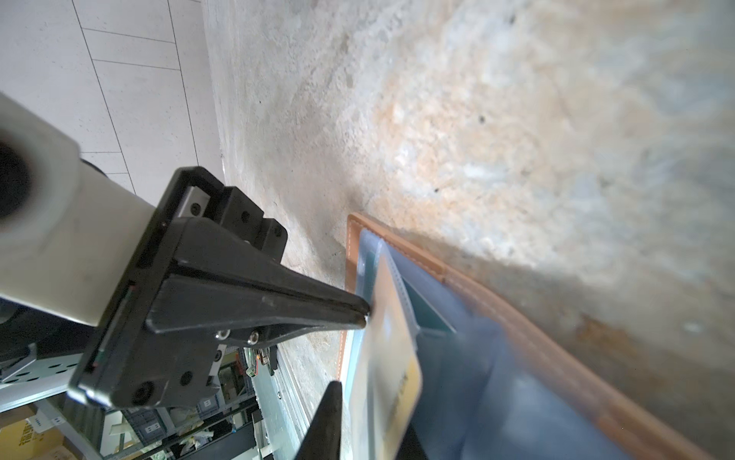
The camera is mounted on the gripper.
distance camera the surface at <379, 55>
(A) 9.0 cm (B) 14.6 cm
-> (A)
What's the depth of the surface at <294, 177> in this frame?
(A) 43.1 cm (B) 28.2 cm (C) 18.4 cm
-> (C)
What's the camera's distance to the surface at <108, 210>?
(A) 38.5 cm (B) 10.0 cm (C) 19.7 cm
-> (B)
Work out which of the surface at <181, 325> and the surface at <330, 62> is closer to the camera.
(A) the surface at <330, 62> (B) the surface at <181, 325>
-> (B)
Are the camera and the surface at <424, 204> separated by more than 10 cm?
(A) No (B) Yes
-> (A)
